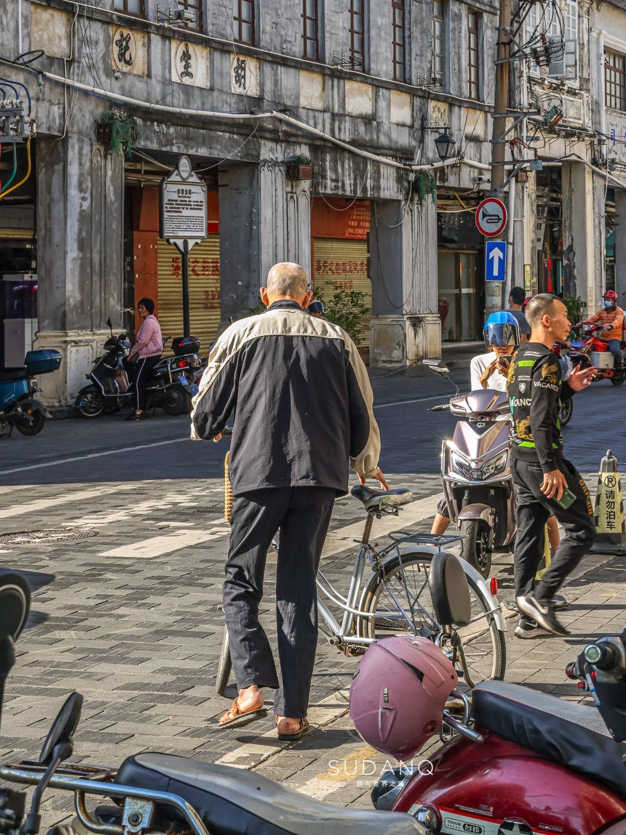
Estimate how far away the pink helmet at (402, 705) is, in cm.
309.0
